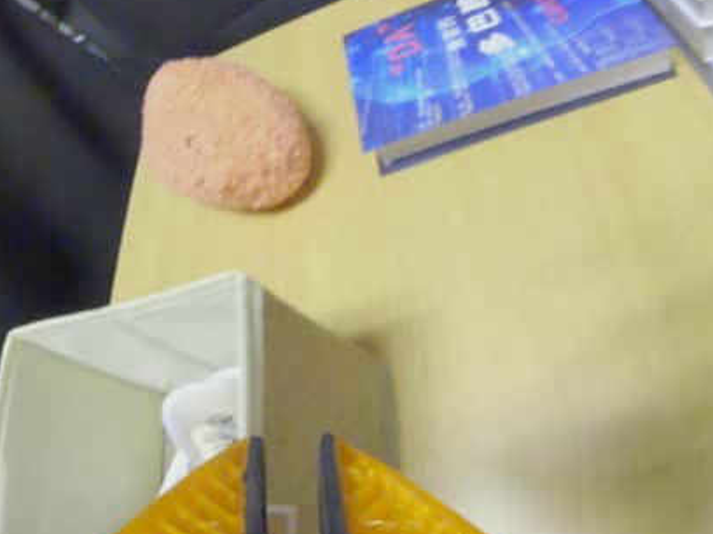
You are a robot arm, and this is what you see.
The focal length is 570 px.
How far does the spot at (642, 288) lie from the point of view of this shot? A rough figure will do. Say it as you would aloud.
Answer: Thirty-three centimetres.
How far does the spot at (430, 77) lie from the point of view of this shot? A rough figure will do. Say it as you would aloud.
Answer: Forty-four centimetres.
How far does the spot at (58, 18) lie from the point of view of this shot? A rough figure will do. Say it as you would aloud.
Answer: Sixty-six centimetres.
How far does the spot at (224, 182) lie from the point of view of this shot? A rough figure will do. Say it as you would aloud.
Answer: Forty-four centimetres.
How far does the spot at (114, 379) lie from the point of view of this shot? A rough figure will do. Say it as you would aloud.
Answer: Thirty-six centimetres.
How far does the spot at (27, 91) lie from the point of view of this shot? A rough figure will do. Say it as you would aloud.
Answer: Sixty-three centimetres.
Estimate the true distance between the spot at (58, 18) and the spot at (430, 77). A rough figure will do. Say it as you would aloud.
Answer: Fifty-eight centimetres.
